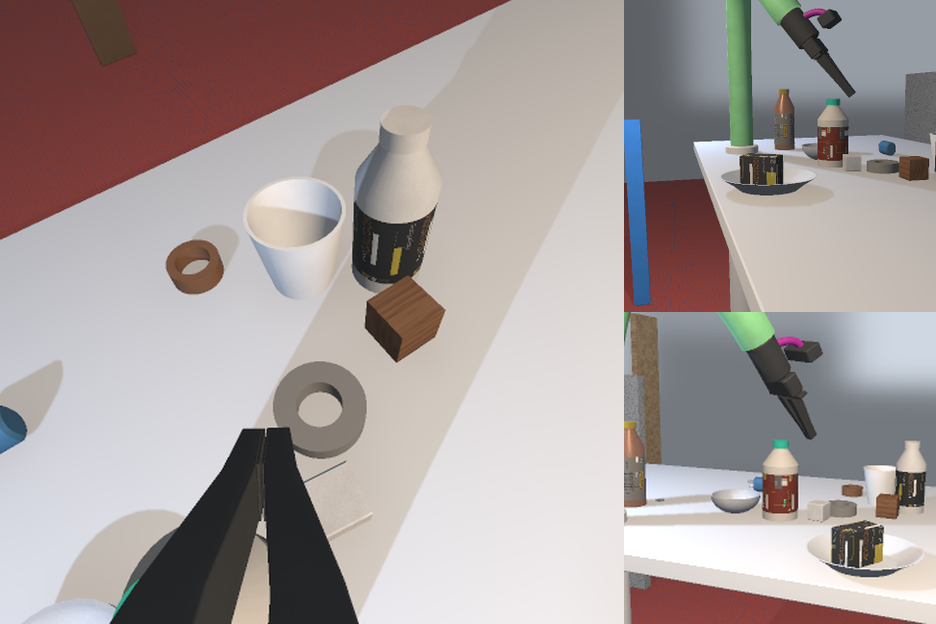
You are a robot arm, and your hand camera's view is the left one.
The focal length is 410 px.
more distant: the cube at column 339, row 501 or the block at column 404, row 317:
the block
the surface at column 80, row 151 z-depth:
1954 mm
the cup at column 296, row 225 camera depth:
357 mm
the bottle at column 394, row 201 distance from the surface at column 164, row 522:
257 mm
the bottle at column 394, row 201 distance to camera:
269 mm
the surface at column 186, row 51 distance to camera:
2415 mm
